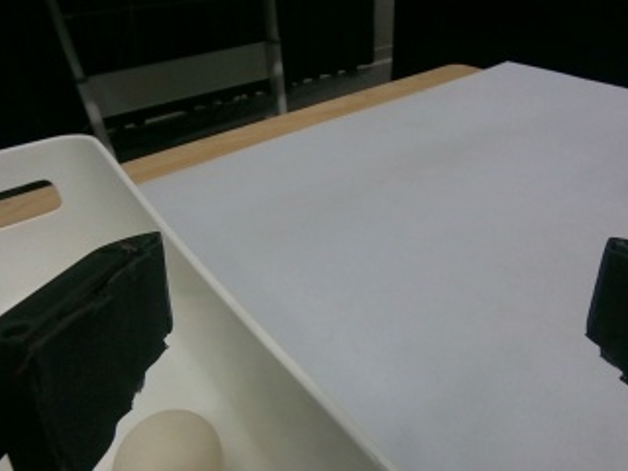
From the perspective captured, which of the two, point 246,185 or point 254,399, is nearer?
point 254,399

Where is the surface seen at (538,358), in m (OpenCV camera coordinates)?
(0.122, 0.066, 0.222)

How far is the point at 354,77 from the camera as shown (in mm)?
2575

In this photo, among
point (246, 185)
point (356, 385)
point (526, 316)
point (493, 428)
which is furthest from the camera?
point (246, 185)

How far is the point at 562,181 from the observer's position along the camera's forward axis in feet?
1.202

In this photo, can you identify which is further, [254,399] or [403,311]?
[403,311]

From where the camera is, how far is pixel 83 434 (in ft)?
0.211

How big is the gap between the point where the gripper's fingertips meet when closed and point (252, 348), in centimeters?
5.1

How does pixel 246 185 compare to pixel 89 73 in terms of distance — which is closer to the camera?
pixel 246 185

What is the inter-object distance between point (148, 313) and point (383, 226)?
25.9cm

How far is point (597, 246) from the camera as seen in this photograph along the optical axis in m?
0.293

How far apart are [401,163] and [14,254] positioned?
12.14 inches

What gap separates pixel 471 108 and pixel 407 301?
341 mm

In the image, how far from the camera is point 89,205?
0.274 metres

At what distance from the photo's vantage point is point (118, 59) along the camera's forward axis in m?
1.782

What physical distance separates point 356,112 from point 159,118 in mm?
1894

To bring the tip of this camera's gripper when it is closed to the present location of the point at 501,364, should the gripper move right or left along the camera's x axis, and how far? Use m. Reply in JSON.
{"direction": "right", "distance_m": 0.084}

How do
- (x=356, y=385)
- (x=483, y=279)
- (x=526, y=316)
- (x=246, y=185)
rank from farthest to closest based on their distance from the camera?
(x=246, y=185) > (x=483, y=279) > (x=526, y=316) > (x=356, y=385)

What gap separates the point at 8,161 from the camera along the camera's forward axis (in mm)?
244

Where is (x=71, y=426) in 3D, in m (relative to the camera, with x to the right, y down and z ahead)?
(-0.034, 0.027, 0.062)

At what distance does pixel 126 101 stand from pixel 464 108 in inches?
60.28

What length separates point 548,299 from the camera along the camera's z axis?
0.256 meters

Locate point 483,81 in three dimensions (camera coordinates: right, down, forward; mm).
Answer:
(239, -217, 586)

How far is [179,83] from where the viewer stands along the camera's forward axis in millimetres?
1774

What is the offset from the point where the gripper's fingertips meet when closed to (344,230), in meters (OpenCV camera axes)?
(0.007, -0.012, 0.212)

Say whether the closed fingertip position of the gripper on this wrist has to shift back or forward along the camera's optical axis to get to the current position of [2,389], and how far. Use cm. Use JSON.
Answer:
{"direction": "back", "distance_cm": 5.6}

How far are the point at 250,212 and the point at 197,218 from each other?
4.2 cm
